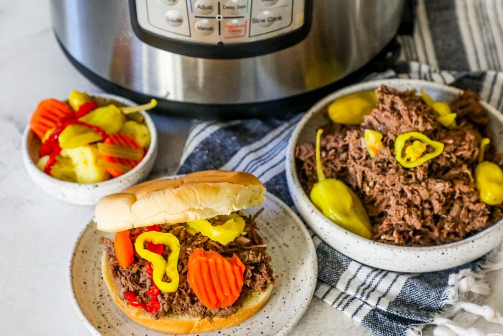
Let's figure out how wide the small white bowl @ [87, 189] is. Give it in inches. 3.6 in
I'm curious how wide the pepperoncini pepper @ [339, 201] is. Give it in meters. 0.025 m
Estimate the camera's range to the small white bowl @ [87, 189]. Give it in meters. 0.628 m
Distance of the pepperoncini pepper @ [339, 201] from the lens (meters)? 0.604 m
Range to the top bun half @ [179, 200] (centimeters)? 55.9 cm
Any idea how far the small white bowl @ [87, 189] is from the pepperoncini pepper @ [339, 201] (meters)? 0.180 m
